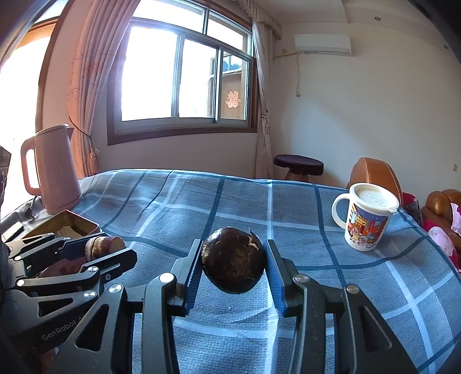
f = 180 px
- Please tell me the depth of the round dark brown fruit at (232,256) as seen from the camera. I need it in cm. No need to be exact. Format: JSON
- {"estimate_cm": 10}
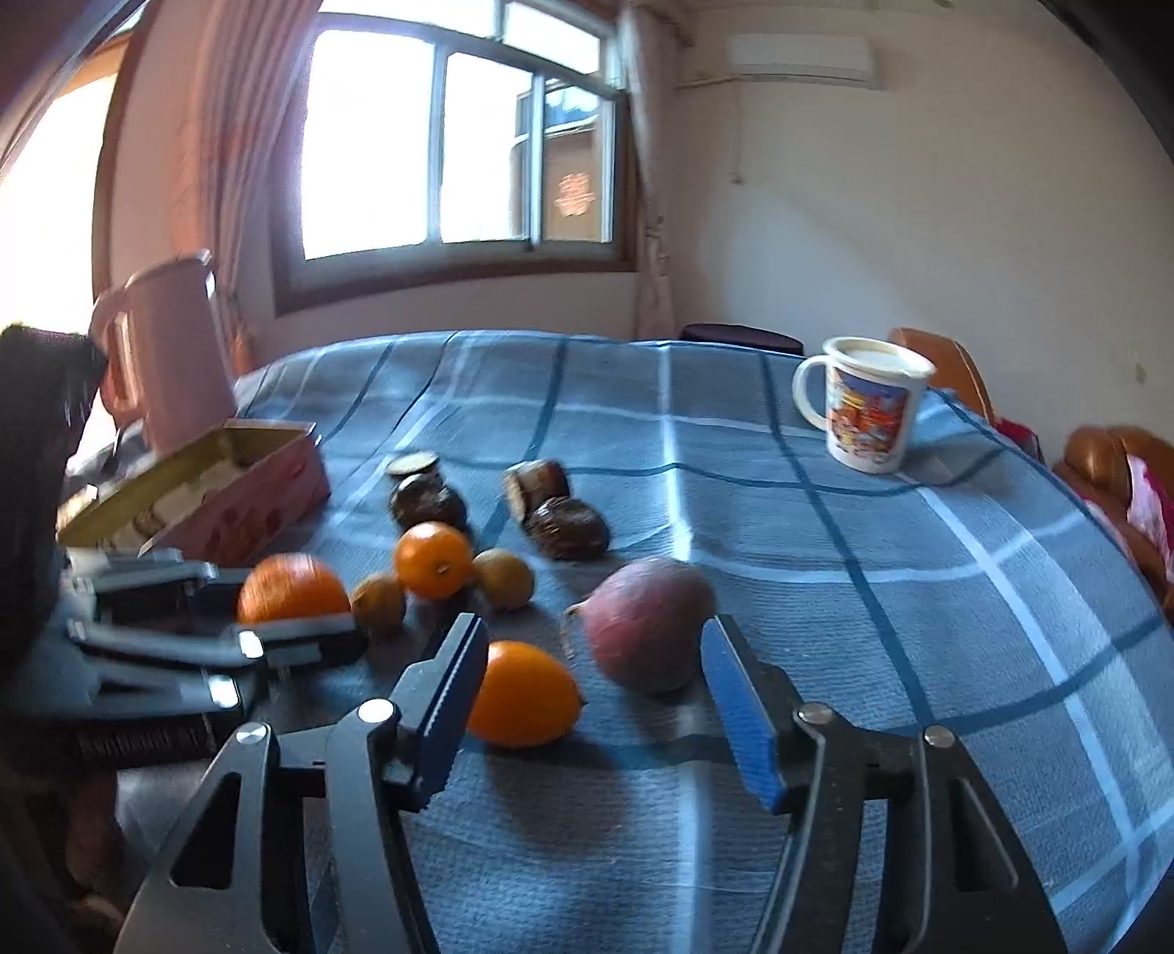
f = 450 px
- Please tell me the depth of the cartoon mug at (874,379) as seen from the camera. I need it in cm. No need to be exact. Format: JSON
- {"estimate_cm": 28}
